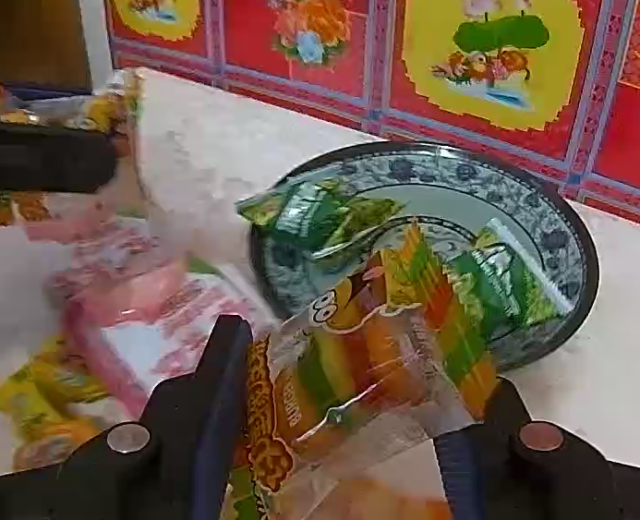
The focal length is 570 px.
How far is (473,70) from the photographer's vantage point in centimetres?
32.8

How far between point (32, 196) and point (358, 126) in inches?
11.17

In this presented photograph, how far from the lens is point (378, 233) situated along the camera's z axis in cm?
27.9

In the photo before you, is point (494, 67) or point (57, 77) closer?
point (494, 67)

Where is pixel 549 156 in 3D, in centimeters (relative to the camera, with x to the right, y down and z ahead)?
(14.6, -6.3, 33.4)

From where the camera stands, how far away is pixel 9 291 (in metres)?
0.267

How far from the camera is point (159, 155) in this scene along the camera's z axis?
36.0 centimetres

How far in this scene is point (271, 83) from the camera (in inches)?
16.70

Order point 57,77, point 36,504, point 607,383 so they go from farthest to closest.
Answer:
point 57,77
point 607,383
point 36,504

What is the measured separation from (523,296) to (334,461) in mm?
159

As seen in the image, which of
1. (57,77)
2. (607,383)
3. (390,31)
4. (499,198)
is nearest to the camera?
(607,383)

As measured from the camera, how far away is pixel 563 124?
0.316 meters

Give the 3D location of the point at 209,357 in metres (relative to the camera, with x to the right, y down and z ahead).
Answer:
(-0.021, 0.019, 0.104)

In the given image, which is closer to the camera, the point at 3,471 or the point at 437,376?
the point at 437,376

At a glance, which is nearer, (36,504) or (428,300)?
(36,504)

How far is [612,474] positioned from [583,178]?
0.986 ft

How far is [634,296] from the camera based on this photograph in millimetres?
265

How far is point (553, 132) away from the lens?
32.3cm

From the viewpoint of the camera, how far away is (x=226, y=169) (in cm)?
34.9

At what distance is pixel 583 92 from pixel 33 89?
287 mm

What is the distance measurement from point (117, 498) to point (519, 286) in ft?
0.642

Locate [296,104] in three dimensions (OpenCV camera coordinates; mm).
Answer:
(-18, -118, 423)

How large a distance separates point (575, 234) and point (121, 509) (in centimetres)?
27.0
